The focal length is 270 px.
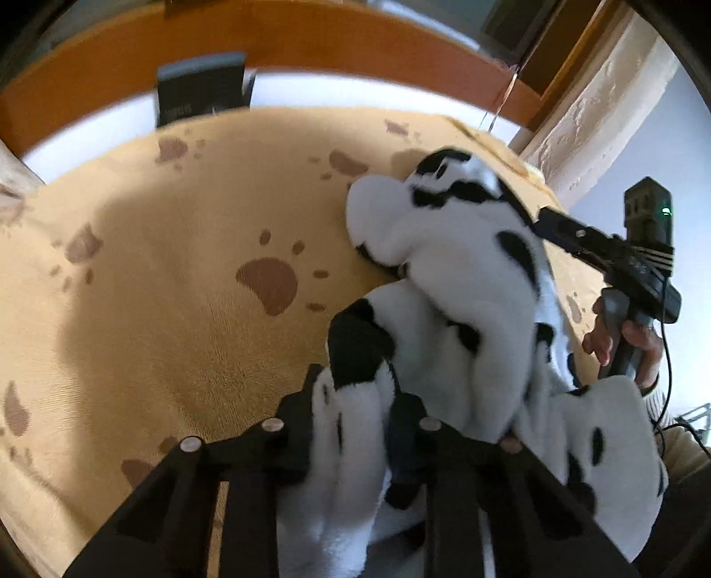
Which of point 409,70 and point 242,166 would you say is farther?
point 409,70

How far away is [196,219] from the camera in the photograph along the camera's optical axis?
0.193 meters

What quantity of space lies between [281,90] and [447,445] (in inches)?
15.07

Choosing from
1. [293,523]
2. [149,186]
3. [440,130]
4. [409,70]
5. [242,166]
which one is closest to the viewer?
[293,523]

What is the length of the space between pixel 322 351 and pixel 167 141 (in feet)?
0.963

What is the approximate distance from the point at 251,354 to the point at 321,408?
0.086 metres

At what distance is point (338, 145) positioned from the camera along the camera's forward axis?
302mm

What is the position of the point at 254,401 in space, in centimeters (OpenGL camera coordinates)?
(-5.8, -6.0, -14.9)

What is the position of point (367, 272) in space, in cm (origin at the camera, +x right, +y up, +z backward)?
(1.4, 2.3, -22.0)

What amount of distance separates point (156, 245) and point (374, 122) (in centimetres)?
36.8

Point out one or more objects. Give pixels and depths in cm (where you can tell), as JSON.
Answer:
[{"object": "cow-print fleece", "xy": [449, 284]}, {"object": "tan paw-print blanket", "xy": [178, 289], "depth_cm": 16.4}]

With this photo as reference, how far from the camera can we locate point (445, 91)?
1.154ft

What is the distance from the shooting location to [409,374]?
0.449 ft

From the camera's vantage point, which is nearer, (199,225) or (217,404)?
(217,404)

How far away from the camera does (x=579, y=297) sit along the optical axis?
0.353 metres

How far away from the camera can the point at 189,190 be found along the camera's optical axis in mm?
204

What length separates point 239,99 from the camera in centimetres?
23.2

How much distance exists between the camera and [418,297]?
0.486 ft
